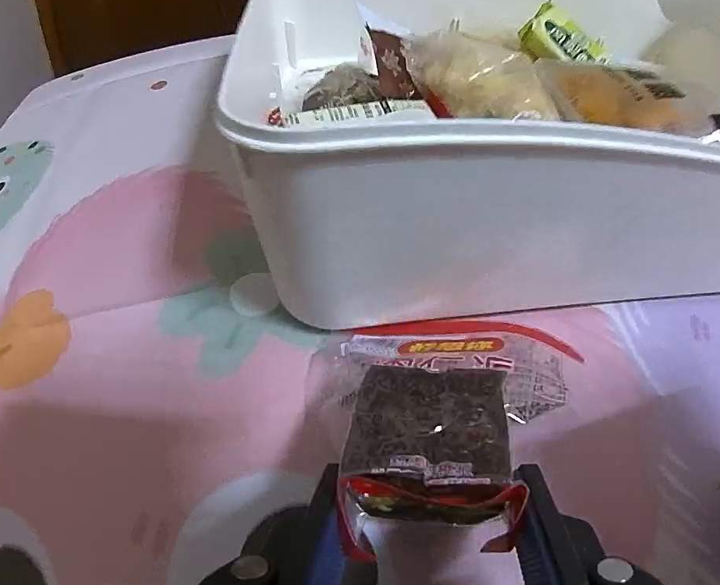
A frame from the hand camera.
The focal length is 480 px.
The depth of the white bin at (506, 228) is 12.7 centimetres.
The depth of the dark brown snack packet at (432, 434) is 11.1 centimetres.
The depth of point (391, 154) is 10.2 centimetres.
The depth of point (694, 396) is 15.2 centimetres.
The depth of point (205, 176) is 23.1 centimetres.
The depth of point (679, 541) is 11.7 centimetres.
